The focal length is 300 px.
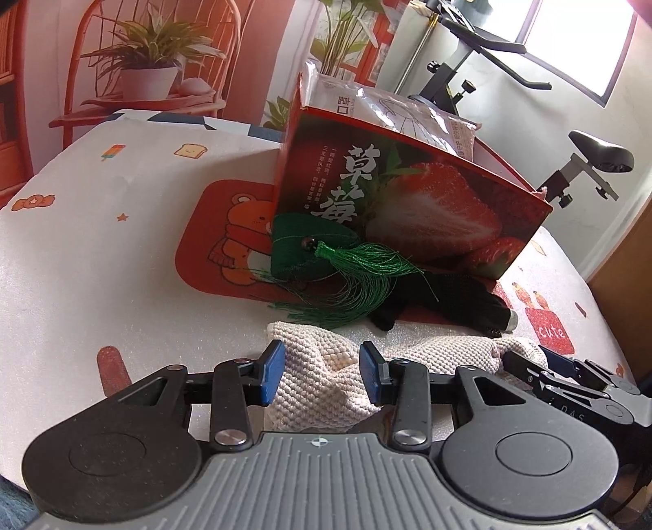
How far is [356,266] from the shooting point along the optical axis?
0.743 feet

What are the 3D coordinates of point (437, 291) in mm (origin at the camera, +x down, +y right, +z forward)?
(15, 107, 266)

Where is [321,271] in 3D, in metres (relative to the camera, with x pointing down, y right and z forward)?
(-0.003, 0.001, 0.247)

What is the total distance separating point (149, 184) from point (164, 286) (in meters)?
0.158

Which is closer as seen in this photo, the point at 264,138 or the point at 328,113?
the point at 328,113

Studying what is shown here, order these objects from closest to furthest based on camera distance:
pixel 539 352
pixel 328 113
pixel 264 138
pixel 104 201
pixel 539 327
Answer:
pixel 328 113
pixel 539 352
pixel 104 201
pixel 539 327
pixel 264 138

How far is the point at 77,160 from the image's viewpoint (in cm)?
29.3

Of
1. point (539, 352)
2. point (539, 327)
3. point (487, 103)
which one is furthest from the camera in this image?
point (487, 103)

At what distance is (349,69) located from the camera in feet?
2.596

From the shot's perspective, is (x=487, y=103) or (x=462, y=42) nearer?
(x=462, y=42)

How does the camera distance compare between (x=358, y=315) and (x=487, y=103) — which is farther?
(x=487, y=103)

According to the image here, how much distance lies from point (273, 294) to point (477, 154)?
0.401 meters

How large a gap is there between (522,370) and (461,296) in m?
0.098

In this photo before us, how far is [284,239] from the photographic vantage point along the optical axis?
9.35 inches

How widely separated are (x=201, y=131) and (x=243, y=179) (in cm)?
16.8

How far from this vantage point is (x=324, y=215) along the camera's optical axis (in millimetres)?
283

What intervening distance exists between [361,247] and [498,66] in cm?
129.1

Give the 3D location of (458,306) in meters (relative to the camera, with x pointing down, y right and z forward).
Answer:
(0.030, 0.134, 0.274)

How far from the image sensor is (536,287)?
0.399m

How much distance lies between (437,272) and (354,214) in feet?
0.421

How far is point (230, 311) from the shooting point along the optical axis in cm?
22.3

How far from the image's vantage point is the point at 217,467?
50 mm

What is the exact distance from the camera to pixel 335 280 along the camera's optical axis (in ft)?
0.893
